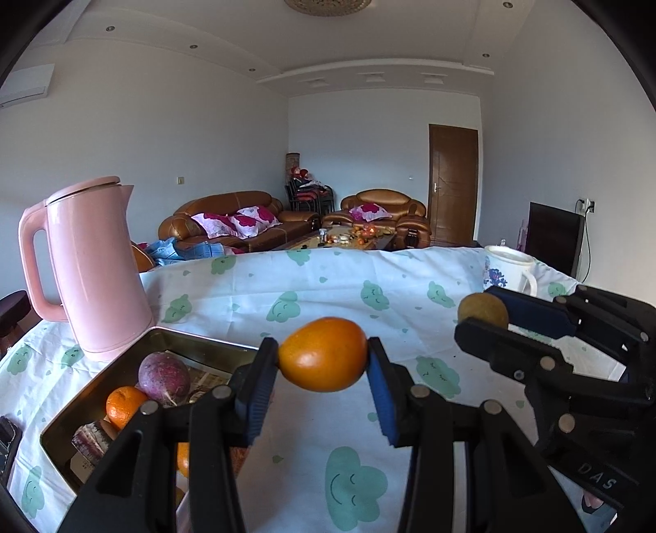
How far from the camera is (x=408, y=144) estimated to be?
3601 millimetres

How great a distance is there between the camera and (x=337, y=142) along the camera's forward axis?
398.7cm

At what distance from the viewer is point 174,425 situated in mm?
60

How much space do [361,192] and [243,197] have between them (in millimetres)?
1862

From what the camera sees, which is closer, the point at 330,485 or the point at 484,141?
the point at 330,485

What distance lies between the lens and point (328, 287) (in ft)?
1.33

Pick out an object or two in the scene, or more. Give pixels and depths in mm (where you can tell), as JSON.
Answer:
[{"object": "tall pink kettle", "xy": [87, 266]}, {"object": "orange fruit", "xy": [324, 354], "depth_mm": 95}, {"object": "metal tin", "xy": [196, 338], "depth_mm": 226}, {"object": "purple fruit", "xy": [163, 374], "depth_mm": 173}, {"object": "tablecloth", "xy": [352, 295], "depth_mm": 400}]

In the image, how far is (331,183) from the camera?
14.038 ft

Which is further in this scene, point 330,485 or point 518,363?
point 330,485

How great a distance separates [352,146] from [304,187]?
3.789ft

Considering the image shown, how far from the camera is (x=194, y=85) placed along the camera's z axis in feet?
6.86

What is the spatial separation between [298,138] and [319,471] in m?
4.96

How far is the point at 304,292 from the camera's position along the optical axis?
391 millimetres

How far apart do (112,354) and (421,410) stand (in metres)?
0.35

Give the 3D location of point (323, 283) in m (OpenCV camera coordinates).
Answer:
(0.004, 0.005, 0.407)

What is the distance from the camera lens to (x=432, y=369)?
24.1cm

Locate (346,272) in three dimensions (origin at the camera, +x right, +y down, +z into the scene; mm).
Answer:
(43, -13, 421)

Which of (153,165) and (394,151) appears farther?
(394,151)
